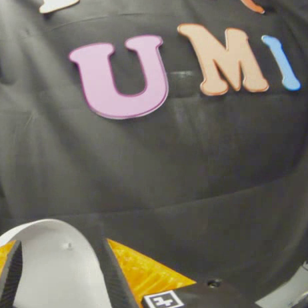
1. Distance of the surface at 86,218 from the lens (centimetres)?
Approximately 58.7 cm
2. I need the actual distance from the surface at 214,213 to the surface at 60,186, not the on-screen one. I need it in centimetres.
Approximately 49.4 cm
3. Range to the surface at 41,37 (centimetres)?
Approximately 58.5 cm
4. How distant is the surface at 41,37 from the surface at 86,218 (centimetres)?
Approximately 71.1 cm
5. What's the 3D distance the surface at 174,188 to the surface at 80,111 (centimetres)?
Approximately 38.0 cm
6. Please compare the surface at 60,186 and the surface at 214,213 and say which is nearer to the camera.
The surface at 60,186
7. How far from the camera would you say the surface at 174,188 is (centimetres)?
Approximately 64.6 cm
